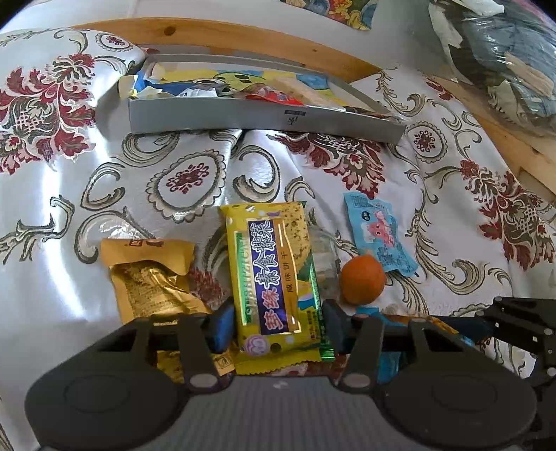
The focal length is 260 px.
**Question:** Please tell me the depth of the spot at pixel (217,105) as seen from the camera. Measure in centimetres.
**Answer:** The camera's distance to the spot at pixel (217,105) comes out to 22.8 centimeters.

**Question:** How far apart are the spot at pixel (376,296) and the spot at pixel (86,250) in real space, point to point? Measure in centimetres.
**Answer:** Between the spot at pixel (376,296) and the spot at pixel (86,250), the distance is 20.8 centimeters.

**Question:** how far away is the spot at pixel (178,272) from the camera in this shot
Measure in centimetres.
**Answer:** The range from the camera to the spot at pixel (178,272) is 14.9 centimeters.

